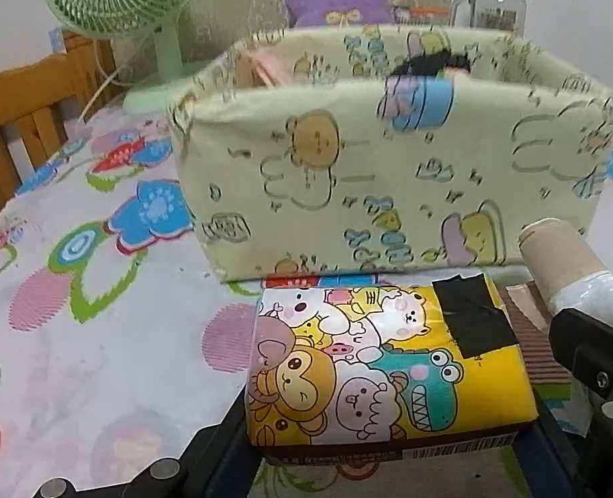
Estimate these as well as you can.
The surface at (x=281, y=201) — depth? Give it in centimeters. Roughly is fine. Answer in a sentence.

The z-distance from the camera to the surface at (x=281, y=201) is 17 cm.

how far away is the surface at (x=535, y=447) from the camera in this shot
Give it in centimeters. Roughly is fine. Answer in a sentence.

Measured from the camera, the surface at (x=535, y=447) is 8 cm away.

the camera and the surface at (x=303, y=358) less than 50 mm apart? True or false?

false

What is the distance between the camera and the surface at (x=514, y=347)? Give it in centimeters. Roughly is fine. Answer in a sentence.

The camera is separated from the surface at (x=514, y=347) by 10 cm.

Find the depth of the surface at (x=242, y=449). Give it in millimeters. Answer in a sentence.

The surface at (x=242, y=449) is at a depth of 90 mm.

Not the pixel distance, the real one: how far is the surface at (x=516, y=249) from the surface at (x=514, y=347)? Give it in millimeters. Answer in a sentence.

The real-world distance between the surface at (x=516, y=249) and the surface at (x=514, y=347) is approximately 103 mm.

